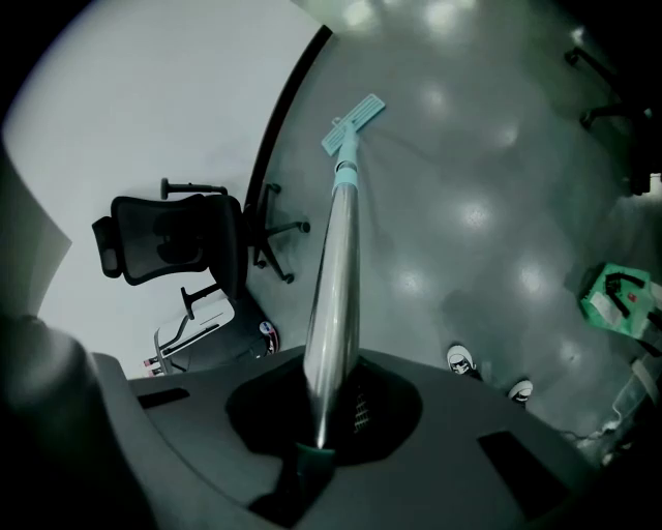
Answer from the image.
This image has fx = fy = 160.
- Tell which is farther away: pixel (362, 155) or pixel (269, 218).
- Pixel (269, 218) lies farther out.
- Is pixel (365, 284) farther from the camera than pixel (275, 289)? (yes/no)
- No.
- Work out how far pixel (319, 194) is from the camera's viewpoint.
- The camera is 82.0 cm from pixel (319, 194).
